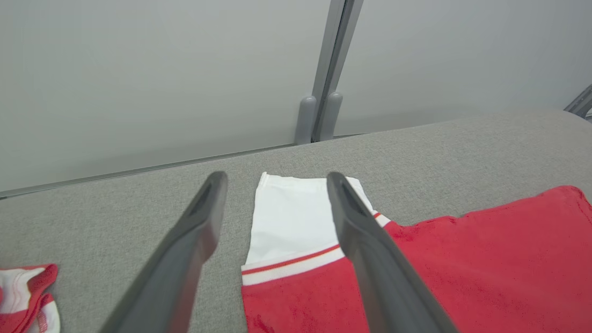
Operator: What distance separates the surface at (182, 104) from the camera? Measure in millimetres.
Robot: Maybe 527 mm.
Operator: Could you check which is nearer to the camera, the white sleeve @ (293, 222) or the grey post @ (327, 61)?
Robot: The nearer one is the white sleeve.
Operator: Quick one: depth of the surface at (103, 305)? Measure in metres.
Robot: About 0.216 m from the camera.
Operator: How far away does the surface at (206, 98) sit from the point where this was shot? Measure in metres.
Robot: Close to 0.529 m.
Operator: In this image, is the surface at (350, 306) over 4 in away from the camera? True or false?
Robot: true
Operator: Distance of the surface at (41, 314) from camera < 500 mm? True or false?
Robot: true
